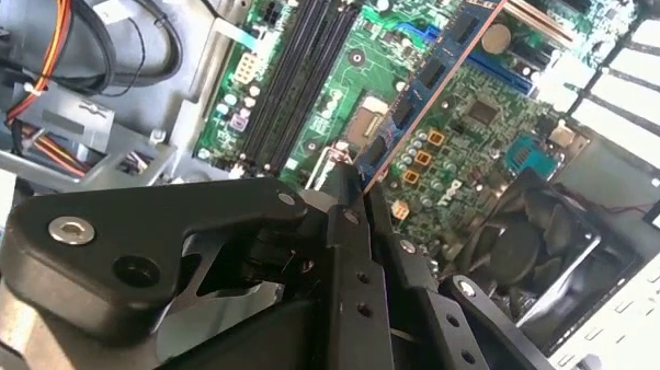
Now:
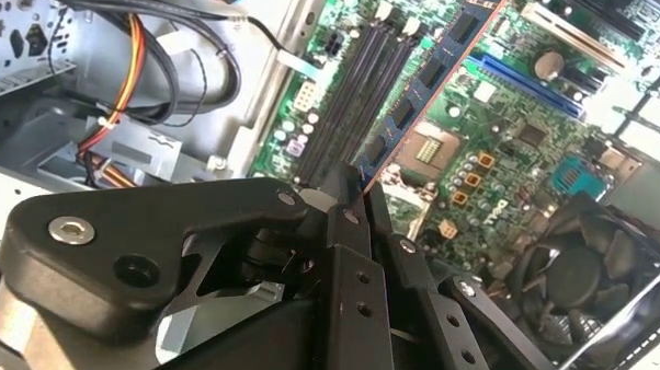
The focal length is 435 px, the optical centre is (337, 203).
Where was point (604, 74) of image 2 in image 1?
[553, 49]
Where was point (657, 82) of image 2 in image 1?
[608, 58]
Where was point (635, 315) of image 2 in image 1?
[568, 290]
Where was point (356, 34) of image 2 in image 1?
[295, 3]
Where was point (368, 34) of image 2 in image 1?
[308, 3]
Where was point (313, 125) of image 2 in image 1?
[254, 98]
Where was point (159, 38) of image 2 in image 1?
[96, 6]
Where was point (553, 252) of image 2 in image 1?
[501, 231]
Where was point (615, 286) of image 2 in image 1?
[550, 260]
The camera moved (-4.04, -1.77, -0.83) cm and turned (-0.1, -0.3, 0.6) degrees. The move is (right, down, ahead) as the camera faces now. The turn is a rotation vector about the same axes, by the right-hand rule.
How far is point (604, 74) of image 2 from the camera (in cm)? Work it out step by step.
Match in image 1: (553, 49)
Lens distortion: small
Corrected for the turn = (553, 49) rotated by (0.1, 0.3, -0.6) degrees = (554, 45)
Disparity in x = 554 - 604 = -50 px
Pixels from centre = 554 - 337 = 217 px
Depth = (focal length * move right - pixels from centre * move ahead) / disparity = (435 * (-4.04) - 217 * (-0.83)) / (-50) = (-1757.4 - (-180.11)) / (-50) = -1577.29 / (-50) = 31.5 cm
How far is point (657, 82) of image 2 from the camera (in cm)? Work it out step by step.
Match in image 1: (608, 58)
Lens distortion: small
Corrected for the turn = (608, 58) rotated by (0.1, 0.3, -0.6) degrees = (610, 54)
Disparity in x = 610 - 657 = -47 px
Pixels from centre = 610 - 337 = 273 px
Depth = (focal length * move right - pixels from centre * move ahead) / disparity = (435 * (-4.04) - 273 * (-0.83)) / (-47) = (-1757.4 - (-226.59)) / (-47) = -1530.81 / (-47) = 32.6 cm
